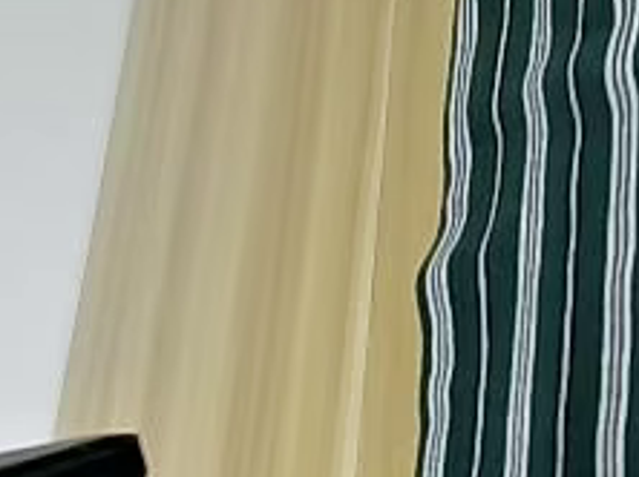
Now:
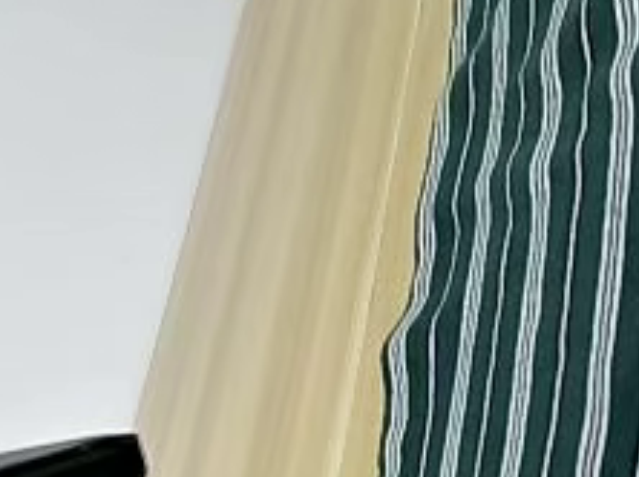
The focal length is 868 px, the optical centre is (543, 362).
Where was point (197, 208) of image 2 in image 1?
[115, 159]
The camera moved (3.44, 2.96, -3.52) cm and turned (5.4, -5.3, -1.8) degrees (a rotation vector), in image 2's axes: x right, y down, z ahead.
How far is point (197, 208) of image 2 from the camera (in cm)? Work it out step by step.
Same point in image 1: (115, 159)
Lens distortion: small
Corrected for the turn = (115, 159) rotated by (-5.4, 5.3, 1.8) degrees = (222, 239)
Parallax in y = 239 − 208 = 31 px
Pixels from centre = 239 − 362 = -123 px
Depth = (focal length × move down − pixels from centre × move ahead) / parallax = (868 × 2.96 − (-123) × (-3.52)) / 31 = (2569.28 − 432.96) / 31 = 2136.32 / 31 = 68.9 cm
